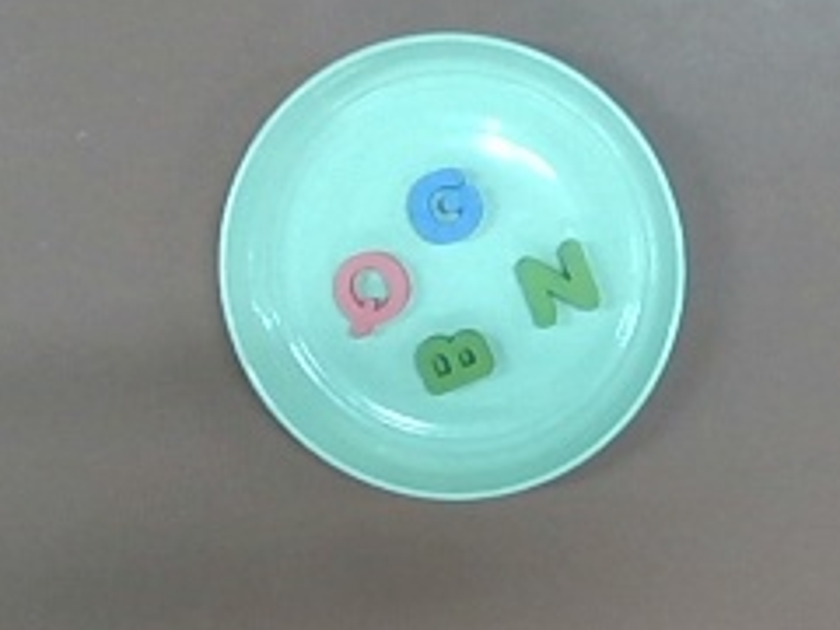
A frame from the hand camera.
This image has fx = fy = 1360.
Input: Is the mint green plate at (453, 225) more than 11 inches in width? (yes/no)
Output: No
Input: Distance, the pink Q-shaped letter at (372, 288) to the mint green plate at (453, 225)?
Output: 2 inches
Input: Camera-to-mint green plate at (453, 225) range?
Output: 23 inches
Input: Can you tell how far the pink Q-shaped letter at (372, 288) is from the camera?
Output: 24 inches
